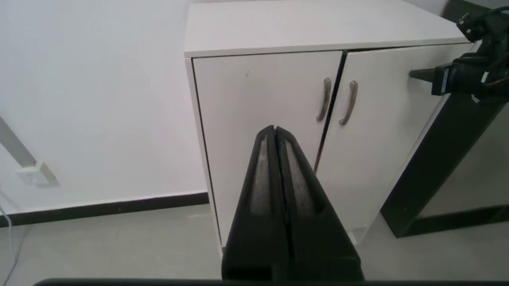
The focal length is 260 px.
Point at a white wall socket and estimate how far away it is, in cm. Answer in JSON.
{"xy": [36, 175], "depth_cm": 76.1}
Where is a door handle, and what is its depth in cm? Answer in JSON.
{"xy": [354, 84], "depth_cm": 42.8}
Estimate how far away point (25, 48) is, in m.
0.556
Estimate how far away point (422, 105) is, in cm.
49.4
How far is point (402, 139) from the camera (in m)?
0.553
